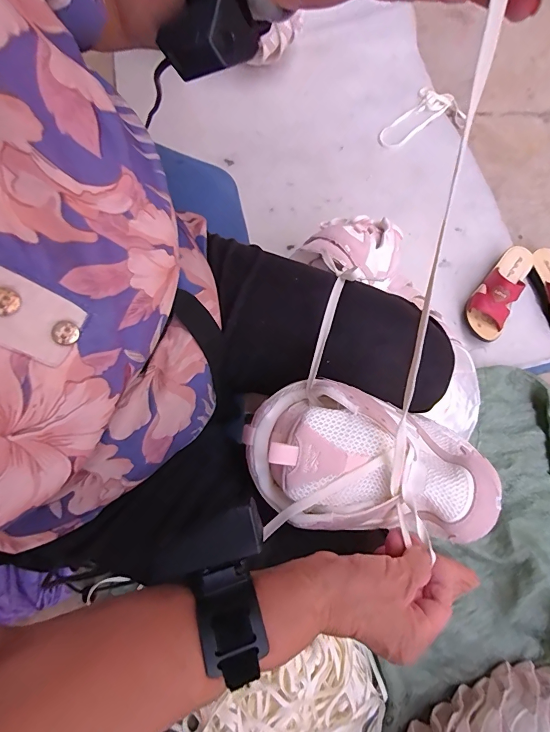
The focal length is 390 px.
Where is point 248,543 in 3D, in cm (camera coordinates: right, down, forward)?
(-1.7, 11.3, 24.9)

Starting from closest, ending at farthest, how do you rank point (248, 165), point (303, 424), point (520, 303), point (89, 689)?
point (89, 689) < point (303, 424) < point (520, 303) < point (248, 165)

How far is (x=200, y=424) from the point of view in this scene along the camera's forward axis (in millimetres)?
384

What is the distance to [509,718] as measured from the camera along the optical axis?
22.07 inches

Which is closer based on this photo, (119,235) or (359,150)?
(119,235)

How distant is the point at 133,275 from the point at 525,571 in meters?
0.779

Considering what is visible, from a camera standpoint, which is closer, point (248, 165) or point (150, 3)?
point (150, 3)

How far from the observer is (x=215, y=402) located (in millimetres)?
397

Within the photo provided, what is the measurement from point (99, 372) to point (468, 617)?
783 mm

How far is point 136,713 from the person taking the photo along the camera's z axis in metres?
0.199

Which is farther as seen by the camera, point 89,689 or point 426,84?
point 426,84

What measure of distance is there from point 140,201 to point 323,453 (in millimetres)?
215

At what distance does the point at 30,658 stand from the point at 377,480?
24.5 centimetres

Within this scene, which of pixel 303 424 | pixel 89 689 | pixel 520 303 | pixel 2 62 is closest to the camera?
pixel 2 62

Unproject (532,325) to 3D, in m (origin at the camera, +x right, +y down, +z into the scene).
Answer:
(0.562, -0.089, 0.815)

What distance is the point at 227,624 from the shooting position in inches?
8.82

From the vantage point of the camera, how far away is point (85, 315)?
8.33 inches

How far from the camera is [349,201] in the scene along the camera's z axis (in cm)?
90.6

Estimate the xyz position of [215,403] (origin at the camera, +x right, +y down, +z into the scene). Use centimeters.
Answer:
(-6.0, 3.8, 39.8)

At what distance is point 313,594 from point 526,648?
0.695 m

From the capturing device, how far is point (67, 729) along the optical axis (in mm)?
187

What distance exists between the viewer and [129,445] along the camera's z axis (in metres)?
0.309
